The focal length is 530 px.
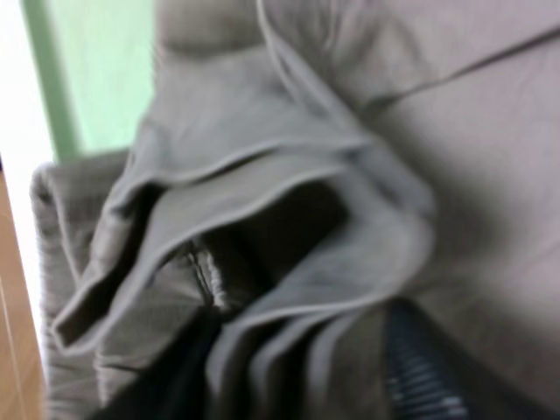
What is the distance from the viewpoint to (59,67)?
0.254 m

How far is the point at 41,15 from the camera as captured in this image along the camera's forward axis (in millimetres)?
259

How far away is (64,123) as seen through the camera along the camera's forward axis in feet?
0.825

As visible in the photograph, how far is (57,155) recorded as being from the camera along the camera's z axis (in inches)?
9.87

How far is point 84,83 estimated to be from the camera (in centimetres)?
25.0

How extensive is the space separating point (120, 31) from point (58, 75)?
0.122ft

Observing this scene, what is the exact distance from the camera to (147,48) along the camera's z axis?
0.241 m

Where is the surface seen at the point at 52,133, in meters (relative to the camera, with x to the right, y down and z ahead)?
(-0.107, -0.035, 0.252)

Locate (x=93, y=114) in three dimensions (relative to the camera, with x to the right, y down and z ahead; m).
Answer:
(-0.087, -0.043, 0.248)

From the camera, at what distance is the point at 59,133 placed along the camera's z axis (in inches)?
9.90

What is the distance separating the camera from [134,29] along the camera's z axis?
0.800 feet

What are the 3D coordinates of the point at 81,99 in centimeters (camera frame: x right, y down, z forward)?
(-9.2, -5.0, 25.0)

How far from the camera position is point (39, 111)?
25.9cm

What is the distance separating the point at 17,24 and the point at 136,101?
81 mm

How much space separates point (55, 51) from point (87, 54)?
1.7 cm
